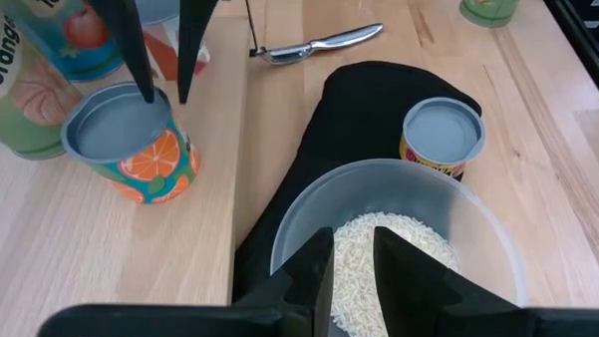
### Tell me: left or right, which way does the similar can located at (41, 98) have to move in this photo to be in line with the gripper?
right

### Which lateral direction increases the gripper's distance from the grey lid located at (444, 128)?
left

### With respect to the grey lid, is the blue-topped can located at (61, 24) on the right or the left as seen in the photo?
left

